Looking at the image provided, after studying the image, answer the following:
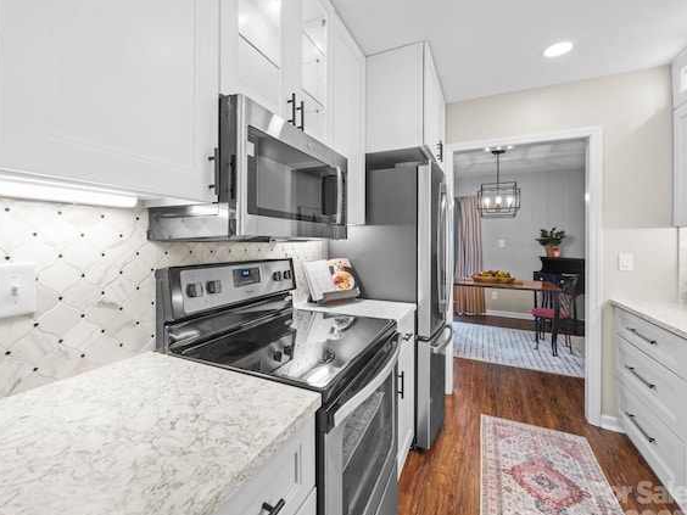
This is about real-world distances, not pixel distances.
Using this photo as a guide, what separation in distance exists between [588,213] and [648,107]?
770 millimetres

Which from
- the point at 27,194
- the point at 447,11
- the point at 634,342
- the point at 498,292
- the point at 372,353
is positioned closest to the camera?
the point at 27,194

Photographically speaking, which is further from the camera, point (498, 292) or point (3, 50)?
point (498, 292)

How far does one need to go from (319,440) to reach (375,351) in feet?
1.58

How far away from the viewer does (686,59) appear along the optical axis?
86.8 inches

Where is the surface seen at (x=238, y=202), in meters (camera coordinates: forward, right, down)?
(0.92, -0.29, -0.15)

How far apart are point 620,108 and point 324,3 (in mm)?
2219

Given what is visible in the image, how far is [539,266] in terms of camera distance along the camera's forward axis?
19.5ft

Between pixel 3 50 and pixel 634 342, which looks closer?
pixel 3 50

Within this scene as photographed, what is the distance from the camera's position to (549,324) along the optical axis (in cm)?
536

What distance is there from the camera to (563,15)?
6.14 ft

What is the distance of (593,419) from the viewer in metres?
2.52

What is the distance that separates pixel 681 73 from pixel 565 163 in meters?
3.33

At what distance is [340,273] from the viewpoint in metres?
2.06

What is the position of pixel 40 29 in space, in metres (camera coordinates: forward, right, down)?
(0.54, -0.50, -0.38)

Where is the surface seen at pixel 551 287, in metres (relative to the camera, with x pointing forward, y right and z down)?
(4.22, 2.48, 0.37)

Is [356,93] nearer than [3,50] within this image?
No

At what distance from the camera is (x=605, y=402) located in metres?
2.51

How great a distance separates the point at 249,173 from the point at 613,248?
2.65m

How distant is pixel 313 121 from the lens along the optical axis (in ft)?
4.82

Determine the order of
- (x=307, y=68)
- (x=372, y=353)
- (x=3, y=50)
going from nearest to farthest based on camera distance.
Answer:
(x=3, y=50) < (x=372, y=353) < (x=307, y=68)

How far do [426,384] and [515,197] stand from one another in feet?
11.8

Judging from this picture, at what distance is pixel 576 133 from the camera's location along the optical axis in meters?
2.58
